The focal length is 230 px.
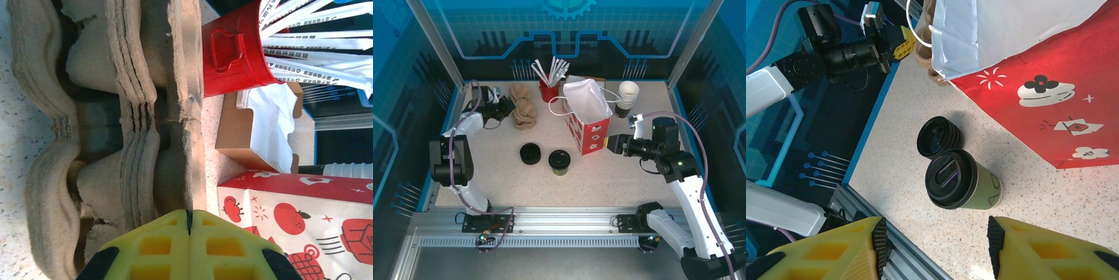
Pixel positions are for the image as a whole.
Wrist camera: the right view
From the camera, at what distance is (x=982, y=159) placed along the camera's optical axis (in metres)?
0.433

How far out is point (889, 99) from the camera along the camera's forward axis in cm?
78.1

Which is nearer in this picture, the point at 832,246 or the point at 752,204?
the point at 832,246

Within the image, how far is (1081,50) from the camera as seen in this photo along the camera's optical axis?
0.416 feet

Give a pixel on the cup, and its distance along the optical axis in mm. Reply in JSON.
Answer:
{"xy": [959, 181], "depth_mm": 299}

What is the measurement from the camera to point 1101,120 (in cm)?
19.1

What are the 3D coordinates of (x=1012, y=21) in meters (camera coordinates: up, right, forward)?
(0.162, 0.105, 0.302)

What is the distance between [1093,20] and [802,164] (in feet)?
2.724

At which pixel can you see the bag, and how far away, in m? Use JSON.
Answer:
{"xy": [1037, 70], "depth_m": 0.147}

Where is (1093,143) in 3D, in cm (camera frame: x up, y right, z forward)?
(-0.1, 16.7, 23.6)

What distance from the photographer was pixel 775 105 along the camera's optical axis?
67.6 centimetres

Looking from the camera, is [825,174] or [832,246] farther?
[825,174]

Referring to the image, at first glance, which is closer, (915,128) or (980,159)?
(980,159)

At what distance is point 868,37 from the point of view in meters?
0.431

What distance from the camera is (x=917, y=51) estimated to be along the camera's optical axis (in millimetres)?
485

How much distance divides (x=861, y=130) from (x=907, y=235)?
1.589 feet

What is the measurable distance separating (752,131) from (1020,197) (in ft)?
2.398

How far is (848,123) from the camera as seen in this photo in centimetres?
82.1

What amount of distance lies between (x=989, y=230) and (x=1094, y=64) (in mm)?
119
